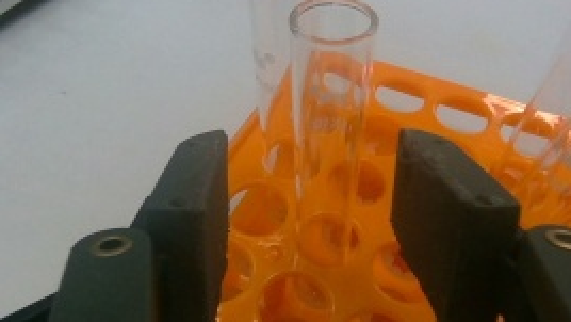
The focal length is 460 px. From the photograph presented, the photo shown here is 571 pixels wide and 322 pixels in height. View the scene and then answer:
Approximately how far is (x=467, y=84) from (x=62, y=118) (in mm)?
209

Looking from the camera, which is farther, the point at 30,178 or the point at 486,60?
the point at 486,60

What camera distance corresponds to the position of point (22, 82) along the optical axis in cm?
24.2

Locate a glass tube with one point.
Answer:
(329, 118)

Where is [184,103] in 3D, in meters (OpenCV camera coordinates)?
(-0.051, -0.029, 0.235)

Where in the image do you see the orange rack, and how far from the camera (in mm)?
(414, 308), 117 mm

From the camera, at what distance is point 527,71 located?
10.11 inches

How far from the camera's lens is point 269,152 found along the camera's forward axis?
0.478 feet

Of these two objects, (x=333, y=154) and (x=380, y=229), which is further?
(x=380, y=229)

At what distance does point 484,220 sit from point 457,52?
0.216m

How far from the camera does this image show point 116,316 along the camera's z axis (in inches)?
2.24

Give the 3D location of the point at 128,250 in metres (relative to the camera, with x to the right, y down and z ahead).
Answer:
(-0.024, 0.014, 0.070)

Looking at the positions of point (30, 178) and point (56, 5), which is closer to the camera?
point (30, 178)

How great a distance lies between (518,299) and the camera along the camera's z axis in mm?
75

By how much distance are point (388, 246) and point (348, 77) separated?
0.189 ft

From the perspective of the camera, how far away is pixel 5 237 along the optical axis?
0.596 feet

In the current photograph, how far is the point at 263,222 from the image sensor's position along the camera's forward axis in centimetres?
13.6

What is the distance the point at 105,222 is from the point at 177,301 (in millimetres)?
123

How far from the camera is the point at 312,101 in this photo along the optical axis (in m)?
0.096
